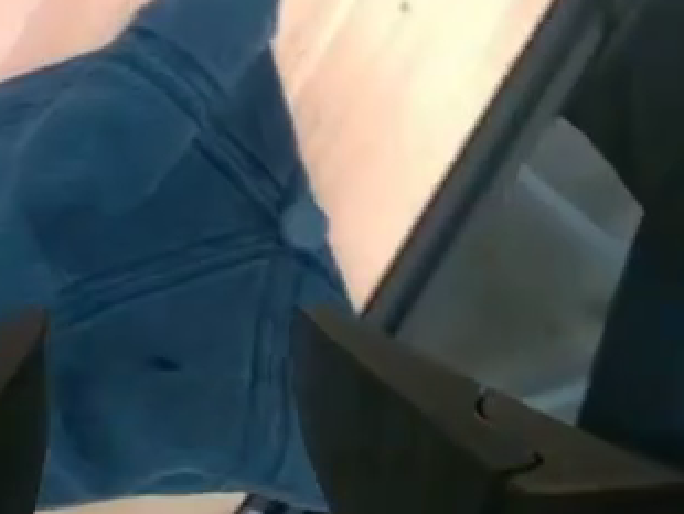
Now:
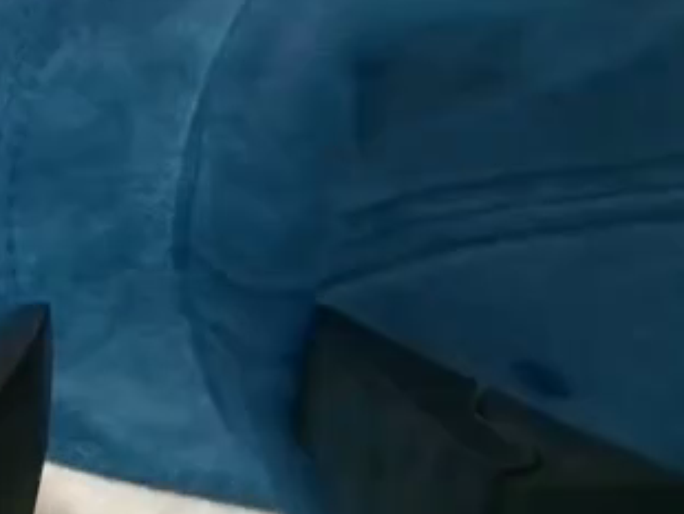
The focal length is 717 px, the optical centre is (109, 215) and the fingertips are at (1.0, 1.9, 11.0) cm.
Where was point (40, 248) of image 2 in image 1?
out of view
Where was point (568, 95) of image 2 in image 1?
[131, 219]
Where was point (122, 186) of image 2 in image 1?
out of view
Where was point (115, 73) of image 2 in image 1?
out of view
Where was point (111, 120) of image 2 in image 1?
out of view
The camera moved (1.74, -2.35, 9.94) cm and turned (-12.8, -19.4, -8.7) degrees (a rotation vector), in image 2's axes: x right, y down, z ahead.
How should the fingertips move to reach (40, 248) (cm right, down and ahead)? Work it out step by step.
In image 1: out of view, so can't triangulate
Estimated depth ≈ 14.1 cm
Right of the camera = (x - centre x) × depth / focal length = (40 - 109) × 14.1 / 717 = -1.4 cm
Down from the camera = (y - centre y) × depth / focal length = (248 - 215) × 14.1 / 717 = 0.6 cm
From the fingertips = (right, down, depth) - fingertips = (-1.4, 0.6, 14.1) - (1.0, 1.9, 11.0) = (-2.4, -1.3, 3.1) cm
Between the fingers? no
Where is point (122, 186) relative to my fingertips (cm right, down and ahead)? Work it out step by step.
In image 1: out of view, so can't triangulate
Estimated depth ≈ 13.4 cm
Right of the camera = (x - centre x) × depth / focal length = (122 - 109) × 13.4 / 717 = 0.2 cm
Down from the camera = (y - centre y) × depth / focal length = (186 - 215) × 13.4 / 717 = -0.5 cm
From the fingertips = (right, down, depth) - fingertips = (0.2, -0.5, 13.4) - (1.0, 1.9, 11.0) = (-0.8, -2.4, 2.4) cm
Between the fingers? no
